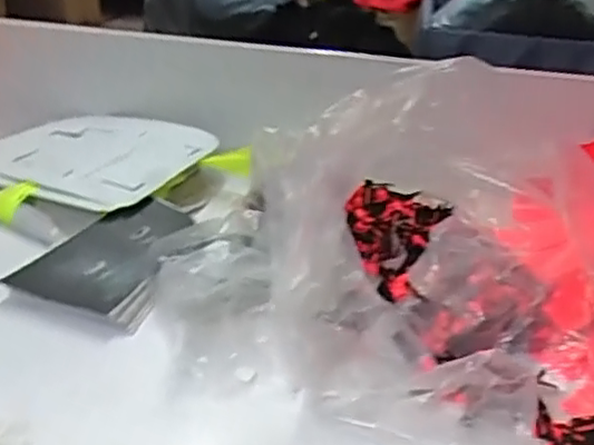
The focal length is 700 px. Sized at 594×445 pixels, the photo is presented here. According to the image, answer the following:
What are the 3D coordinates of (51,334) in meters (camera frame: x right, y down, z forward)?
(-0.257, 0.117, 0.728)

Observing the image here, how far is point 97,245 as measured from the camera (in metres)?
0.837

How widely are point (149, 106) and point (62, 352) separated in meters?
0.646

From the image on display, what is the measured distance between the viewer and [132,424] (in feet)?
1.979

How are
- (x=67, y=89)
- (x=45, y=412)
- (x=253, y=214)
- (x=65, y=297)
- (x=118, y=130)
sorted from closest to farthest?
(x=45, y=412), (x=65, y=297), (x=253, y=214), (x=118, y=130), (x=67, y=89)

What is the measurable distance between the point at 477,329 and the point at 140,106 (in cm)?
76.7

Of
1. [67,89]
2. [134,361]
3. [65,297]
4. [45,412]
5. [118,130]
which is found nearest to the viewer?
[45,412]

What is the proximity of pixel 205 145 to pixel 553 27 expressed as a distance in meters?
1.712

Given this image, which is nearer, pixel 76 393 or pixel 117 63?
pixel 76 393

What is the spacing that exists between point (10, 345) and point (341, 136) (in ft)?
1.306

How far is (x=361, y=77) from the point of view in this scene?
44.96 inches

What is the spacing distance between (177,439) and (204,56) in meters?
0.663

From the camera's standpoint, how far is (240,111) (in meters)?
1.228

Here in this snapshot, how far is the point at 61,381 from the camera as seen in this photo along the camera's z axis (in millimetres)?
643

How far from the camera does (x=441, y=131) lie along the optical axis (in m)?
0.776

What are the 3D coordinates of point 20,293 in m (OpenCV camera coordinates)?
(-0.305, 0.078, 0.767)

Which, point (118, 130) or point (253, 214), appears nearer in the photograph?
point (253, 214)

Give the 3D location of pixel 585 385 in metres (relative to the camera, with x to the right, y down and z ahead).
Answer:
(0.282, 0.159, 0.690)

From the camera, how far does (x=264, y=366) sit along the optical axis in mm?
688

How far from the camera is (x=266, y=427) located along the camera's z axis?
62.0cm

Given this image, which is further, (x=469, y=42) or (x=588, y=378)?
(x=469, y=42)

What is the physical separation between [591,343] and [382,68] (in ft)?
1.857

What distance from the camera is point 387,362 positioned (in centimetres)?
68.5
